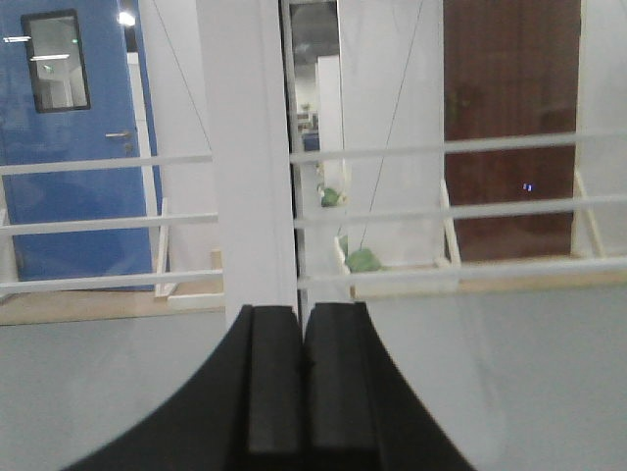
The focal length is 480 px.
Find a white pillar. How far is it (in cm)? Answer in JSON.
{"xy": [240, 33], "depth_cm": 46.6}
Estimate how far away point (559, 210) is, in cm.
51.8
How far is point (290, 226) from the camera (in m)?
0.495
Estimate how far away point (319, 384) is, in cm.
8.4
